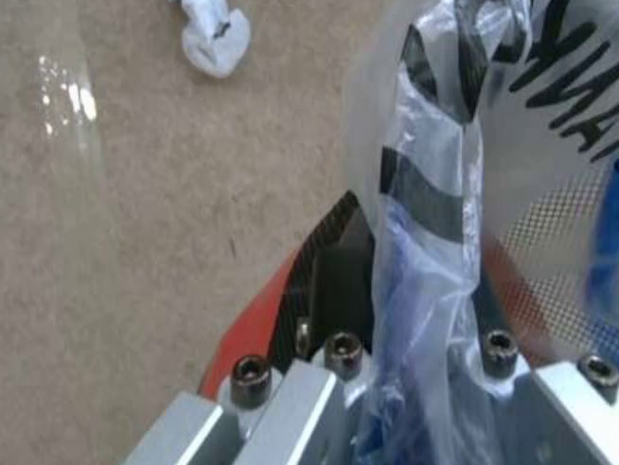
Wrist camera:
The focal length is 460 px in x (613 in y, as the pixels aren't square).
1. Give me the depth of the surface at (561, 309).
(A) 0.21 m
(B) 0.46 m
A
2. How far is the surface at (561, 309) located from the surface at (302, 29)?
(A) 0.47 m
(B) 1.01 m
A
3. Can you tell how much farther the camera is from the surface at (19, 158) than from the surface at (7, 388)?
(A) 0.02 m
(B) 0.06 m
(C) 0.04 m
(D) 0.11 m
B
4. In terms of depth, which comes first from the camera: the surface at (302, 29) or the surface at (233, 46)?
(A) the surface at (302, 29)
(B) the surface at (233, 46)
B
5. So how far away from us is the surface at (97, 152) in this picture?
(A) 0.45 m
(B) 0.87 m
A
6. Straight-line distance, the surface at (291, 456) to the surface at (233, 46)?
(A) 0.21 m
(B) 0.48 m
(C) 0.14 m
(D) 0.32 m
B
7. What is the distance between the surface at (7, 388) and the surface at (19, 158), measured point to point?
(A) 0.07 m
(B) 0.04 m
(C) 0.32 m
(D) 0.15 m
D
